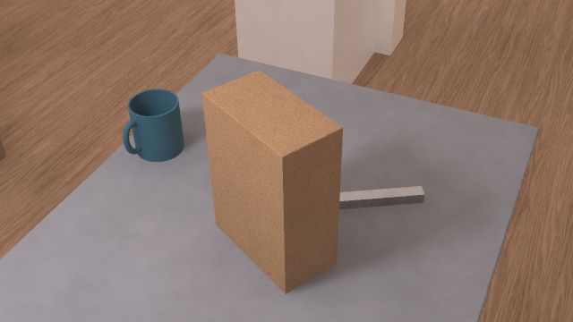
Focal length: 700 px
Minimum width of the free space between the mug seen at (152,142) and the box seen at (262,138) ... 0.176 m
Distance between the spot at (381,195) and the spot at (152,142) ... 0.373 m
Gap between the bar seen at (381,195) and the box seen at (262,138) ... 0.075 m
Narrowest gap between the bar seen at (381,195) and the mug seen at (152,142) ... 0.281 m
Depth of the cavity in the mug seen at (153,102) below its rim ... 0.085 m
